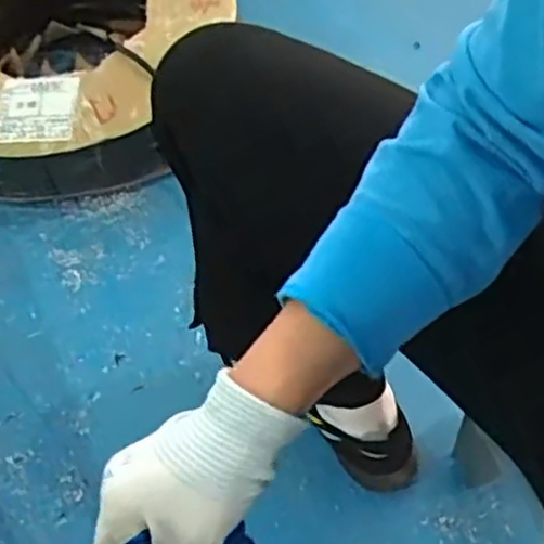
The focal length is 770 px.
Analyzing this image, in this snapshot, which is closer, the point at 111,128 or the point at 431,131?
the point at 431,131

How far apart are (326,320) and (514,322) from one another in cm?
17.2

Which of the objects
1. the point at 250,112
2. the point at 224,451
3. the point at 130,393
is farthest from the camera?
the point at 130,393

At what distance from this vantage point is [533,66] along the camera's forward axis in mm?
349

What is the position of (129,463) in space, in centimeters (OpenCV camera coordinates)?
(-7.2, 9.7, 38.9)

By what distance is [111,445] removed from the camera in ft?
2.809

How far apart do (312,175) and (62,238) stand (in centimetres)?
52.6

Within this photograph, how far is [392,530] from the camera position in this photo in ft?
2.562

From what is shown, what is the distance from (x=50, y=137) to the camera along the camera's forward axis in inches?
38.10

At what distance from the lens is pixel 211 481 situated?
37.7 centimetres

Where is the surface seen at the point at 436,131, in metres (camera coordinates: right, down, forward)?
(0.085, -0.072, 0.400)

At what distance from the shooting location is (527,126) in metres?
0.376

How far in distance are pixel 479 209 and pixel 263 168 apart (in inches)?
8.49

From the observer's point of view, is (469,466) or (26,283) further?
(26,283)

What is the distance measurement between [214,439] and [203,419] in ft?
0.045

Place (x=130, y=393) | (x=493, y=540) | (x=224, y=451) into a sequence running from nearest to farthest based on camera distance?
(x=224, y=451) < (x=493, y=540) < (x=130, y=393)

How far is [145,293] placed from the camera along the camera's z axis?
0.968 metres

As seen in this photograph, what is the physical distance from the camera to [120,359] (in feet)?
3.015

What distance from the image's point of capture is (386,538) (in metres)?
0.778

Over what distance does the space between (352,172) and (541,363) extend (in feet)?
0.666

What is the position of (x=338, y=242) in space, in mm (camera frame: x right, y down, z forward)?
(36, -16, 414)

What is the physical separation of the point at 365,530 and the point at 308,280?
46.6cm

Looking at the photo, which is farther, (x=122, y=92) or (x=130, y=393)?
(x=122, y=92)
